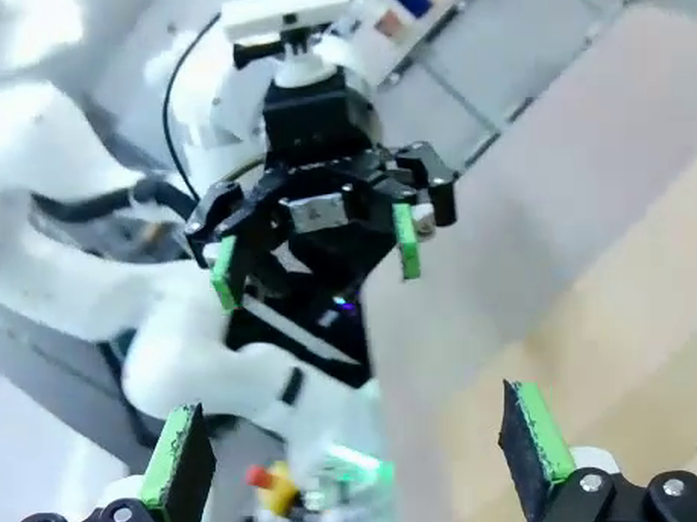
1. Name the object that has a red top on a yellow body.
emergency stop button
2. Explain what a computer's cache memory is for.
It keeps frequently used data close at hand so the processor can get to it quickly.
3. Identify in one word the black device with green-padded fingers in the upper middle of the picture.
gripper
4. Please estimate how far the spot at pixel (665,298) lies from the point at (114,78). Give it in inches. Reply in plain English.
Looks like 225.8 in.
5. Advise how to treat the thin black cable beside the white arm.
avoid snagging or pulling it
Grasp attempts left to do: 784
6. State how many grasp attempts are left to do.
784 grasp attempts
